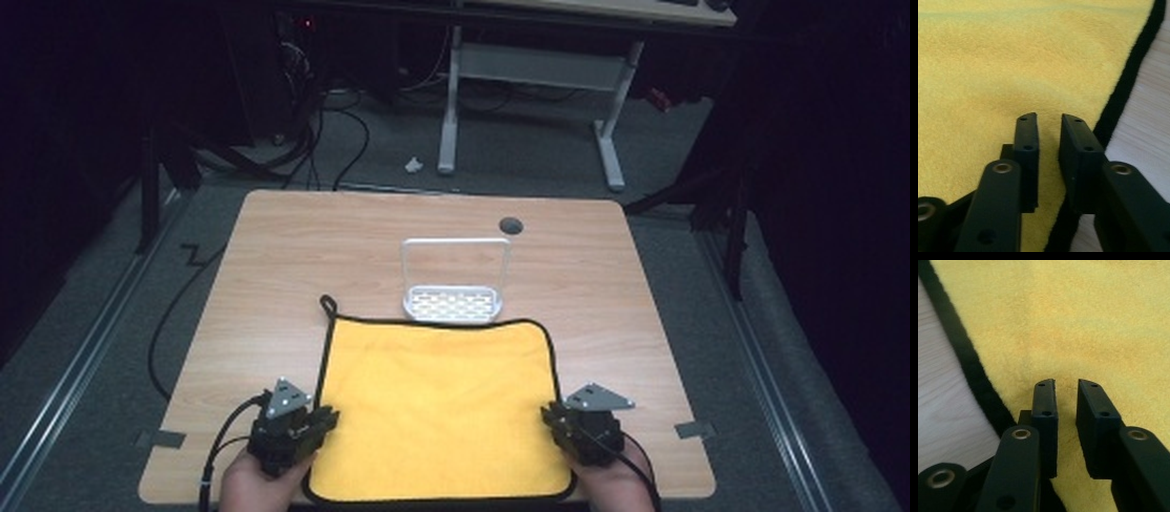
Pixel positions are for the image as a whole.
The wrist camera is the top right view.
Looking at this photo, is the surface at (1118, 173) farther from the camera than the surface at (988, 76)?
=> No
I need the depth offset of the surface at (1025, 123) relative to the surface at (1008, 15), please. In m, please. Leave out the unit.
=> -0.056
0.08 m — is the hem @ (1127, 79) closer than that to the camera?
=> No
